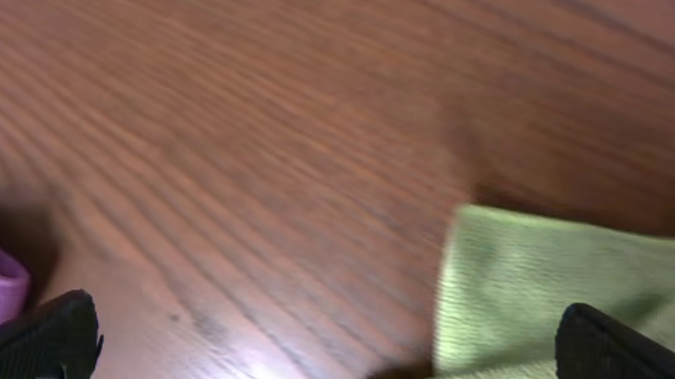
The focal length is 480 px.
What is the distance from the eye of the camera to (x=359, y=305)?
219 mm

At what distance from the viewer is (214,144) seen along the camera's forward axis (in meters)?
0.256

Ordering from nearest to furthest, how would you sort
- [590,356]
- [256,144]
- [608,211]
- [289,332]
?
[590,356] < [608,211] < [289,332] < [256,144]

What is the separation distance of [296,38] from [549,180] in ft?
0.478

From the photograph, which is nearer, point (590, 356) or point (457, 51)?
point (590, 356)

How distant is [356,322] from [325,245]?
0.038 metres

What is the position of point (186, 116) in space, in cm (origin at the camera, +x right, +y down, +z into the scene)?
(-8.5, -4.1, 26.4)

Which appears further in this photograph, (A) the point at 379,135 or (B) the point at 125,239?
(B) the point at 125,239

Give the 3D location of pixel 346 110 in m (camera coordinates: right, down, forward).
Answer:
(0.004, -0.040, 0.238)

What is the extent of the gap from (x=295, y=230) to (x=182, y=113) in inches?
3.84

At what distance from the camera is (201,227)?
24.9cm

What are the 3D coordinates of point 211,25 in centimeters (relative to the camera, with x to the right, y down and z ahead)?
(-7.4, -9.6, 27.1)

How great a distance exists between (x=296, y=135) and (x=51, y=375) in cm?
17.4

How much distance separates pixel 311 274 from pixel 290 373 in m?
0.046

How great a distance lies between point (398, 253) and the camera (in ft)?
0.715

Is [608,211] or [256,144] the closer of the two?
[608,211]

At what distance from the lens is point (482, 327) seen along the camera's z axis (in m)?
0.203

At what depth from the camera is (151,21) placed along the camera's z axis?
0.285 metres

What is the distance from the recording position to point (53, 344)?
0.267ft

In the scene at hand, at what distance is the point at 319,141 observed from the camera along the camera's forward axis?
0.239 m

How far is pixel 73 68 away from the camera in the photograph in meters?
0.295

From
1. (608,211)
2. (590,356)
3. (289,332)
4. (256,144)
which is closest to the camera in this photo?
(590,356)

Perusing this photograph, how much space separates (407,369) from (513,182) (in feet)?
0.305
